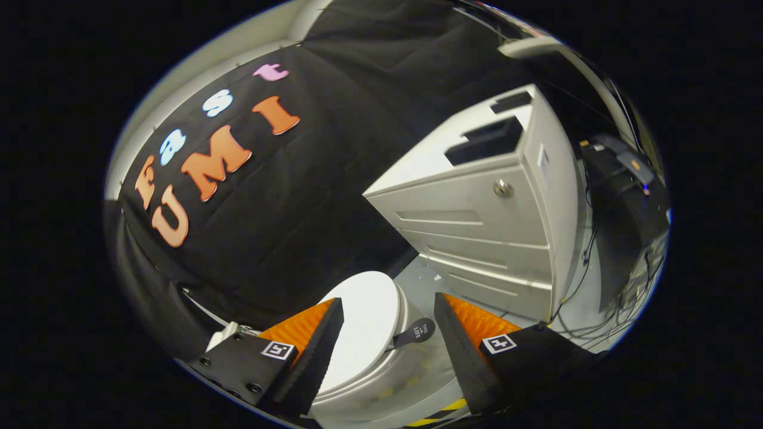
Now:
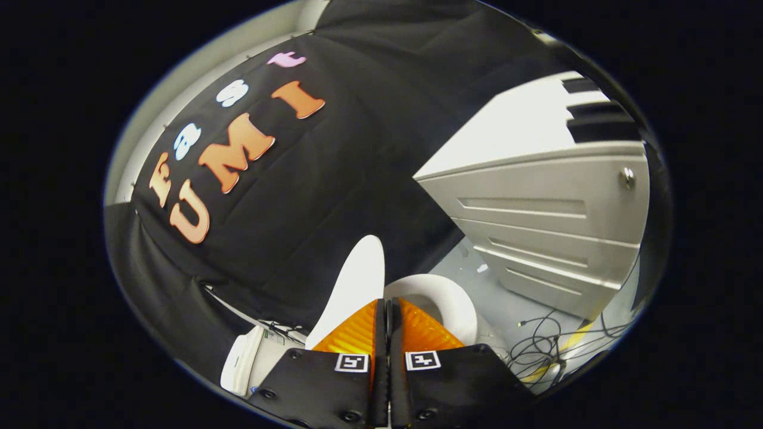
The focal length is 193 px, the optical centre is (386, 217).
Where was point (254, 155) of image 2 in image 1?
[231, 167]
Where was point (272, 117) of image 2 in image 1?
[251, 131]
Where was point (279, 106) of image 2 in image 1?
[258, 121]
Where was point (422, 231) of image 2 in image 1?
[383, 242]
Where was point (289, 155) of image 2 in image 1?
[264, 169]
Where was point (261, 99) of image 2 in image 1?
[243, 112]
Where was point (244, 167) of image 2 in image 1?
[222, 177]
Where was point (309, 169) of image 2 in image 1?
[281, 183]
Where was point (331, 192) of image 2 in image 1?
[299, 205]
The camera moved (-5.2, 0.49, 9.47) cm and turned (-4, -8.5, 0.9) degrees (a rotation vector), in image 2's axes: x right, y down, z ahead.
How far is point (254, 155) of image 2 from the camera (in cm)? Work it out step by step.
Match in image 1: (231, 167)
Lens distortion: too large to triangulate
Estimated depth: about 78.1 cm
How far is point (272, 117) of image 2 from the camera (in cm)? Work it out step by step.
Match in image 1: (251, 131)
Lens distortion: too large to triangulate
Estimated depth: about 76.5 cm
